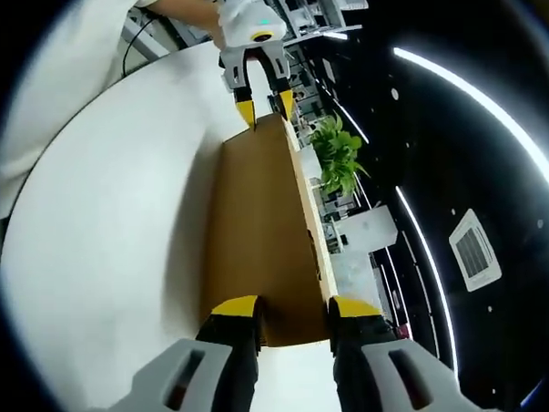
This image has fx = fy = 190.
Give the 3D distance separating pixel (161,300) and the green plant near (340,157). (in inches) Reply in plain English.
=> Straight-line distance, pixel (161,300) to the green plant near (340,157): 30.6 inches.
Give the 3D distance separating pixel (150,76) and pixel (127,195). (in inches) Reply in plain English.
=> Straight-line distance, pixel (150,76) to pixel (127,195): 6.4 inches.
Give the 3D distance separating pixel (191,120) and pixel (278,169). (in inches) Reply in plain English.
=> Straight-line distance, pixel (191,120) to pixel (278,169): 6.0 inches.
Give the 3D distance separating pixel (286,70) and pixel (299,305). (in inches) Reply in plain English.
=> Straight-line distance, pixel (286,70) to pixel (299,305): 11.5 inches.
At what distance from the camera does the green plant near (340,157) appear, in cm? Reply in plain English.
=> From the lens, the green plant near (340,157) is about 74.6 centimeters away.
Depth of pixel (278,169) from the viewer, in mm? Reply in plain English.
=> Measured from the camera, pixel (278,169) is 191 millimeters away.
